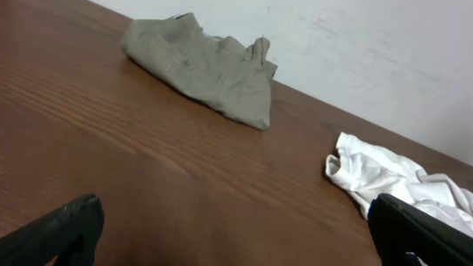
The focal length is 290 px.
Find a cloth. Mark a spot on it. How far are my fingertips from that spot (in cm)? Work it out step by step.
Where the fingertips would meet: at (235, 209), depth ≈ 9.5 cm
Cloth: at (219, 72), depth ≈ 46.2 cm
Forward = object depth - fingertip depth = 46.2 - 9.5 = 36.7 cm
Right of the fingertips ≈ -2.8 cm
Down from the fingertips ≈ -9.3 cm
Distance = √(forward² + right² + down²) = √(36.7² + (-2.8)² + (-9.3)²) = 38.0 cm
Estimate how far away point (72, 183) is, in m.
0.264
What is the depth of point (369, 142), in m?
0.562
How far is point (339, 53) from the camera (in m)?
0.584
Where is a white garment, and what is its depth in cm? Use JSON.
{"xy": [371, 172], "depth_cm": 42.0}
